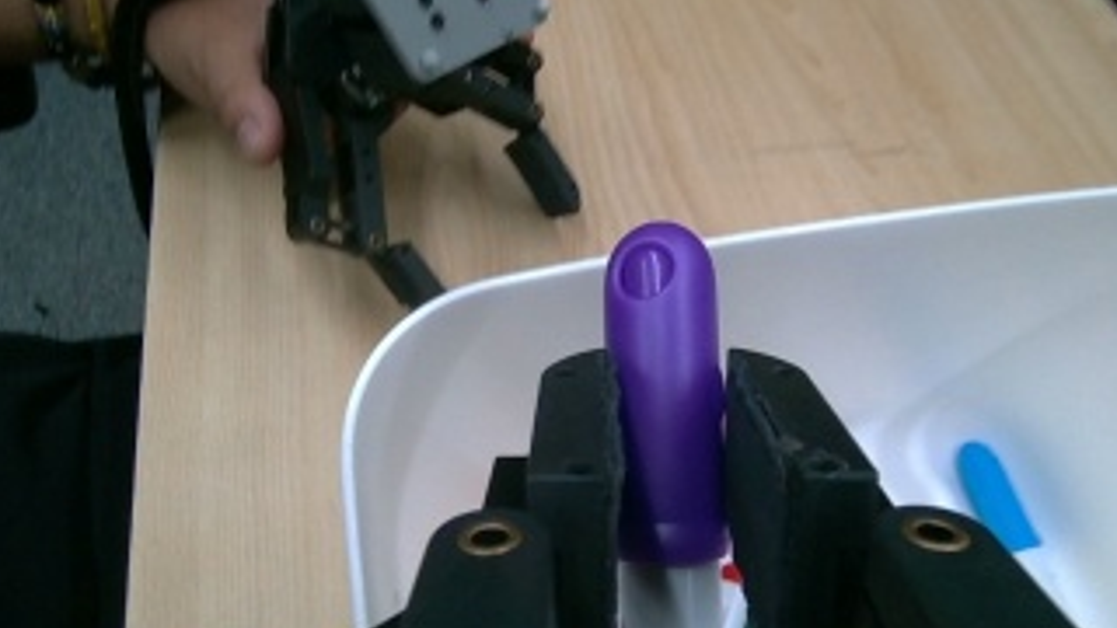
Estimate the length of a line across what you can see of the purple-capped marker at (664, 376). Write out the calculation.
Physical size: about 4.7 cm
Opposite edges: (656, 225), (675, 562)
Size in pixels = sqrt((675 - 656)^2 + (562 - 225)^2) = 338 px
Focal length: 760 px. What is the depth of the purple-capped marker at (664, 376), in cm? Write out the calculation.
Distance = focal length * physical size / size in pixels = 760 * 4.7 / 338 = 10.6 cm
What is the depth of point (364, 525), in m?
0.137
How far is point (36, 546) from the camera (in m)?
0.295
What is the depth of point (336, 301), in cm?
31.8
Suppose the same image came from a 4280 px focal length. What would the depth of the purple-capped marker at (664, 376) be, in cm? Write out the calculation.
Distance = focal length * physical size / size in pixels = 4280 * 4.7 / 338 = 59.5 cm
